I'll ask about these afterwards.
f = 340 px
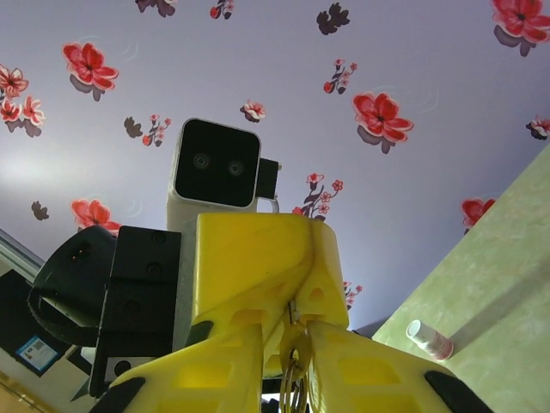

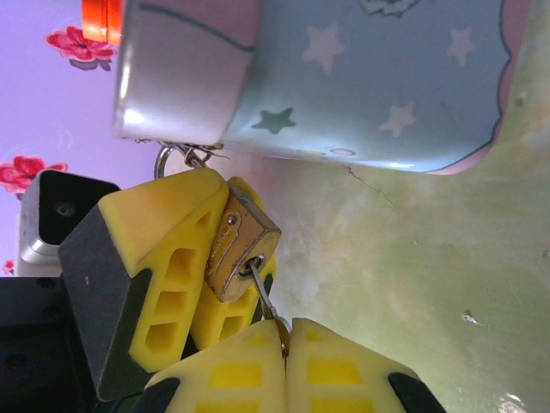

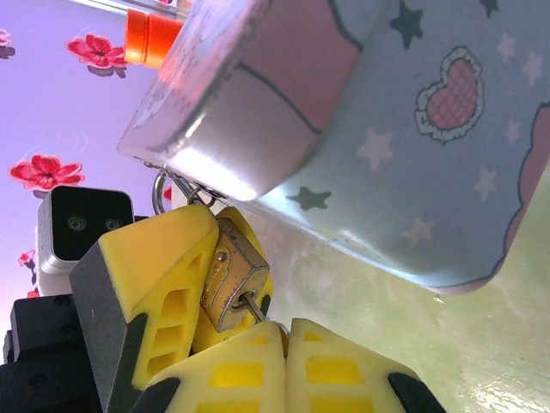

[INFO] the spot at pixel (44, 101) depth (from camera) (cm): 64.7
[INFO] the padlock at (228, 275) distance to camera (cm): 10.7
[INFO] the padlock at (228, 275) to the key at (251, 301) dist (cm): 1.4
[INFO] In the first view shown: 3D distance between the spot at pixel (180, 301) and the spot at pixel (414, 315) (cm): 49.4
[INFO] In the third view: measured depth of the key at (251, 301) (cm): 11.3
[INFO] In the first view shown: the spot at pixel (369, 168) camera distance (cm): 61.8
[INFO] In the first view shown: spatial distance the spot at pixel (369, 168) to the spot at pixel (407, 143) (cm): 8.0
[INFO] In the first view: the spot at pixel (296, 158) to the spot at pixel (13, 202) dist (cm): 59.7
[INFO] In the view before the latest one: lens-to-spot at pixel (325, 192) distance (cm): 14.9
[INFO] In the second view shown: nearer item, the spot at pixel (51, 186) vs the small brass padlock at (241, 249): small brass padlock at (241, 249)
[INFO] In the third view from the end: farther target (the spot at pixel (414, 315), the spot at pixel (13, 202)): spot at pixel (13, 202)
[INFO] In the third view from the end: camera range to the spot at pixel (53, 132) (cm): 66.1
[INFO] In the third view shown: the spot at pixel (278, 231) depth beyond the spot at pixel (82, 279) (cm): 14.3
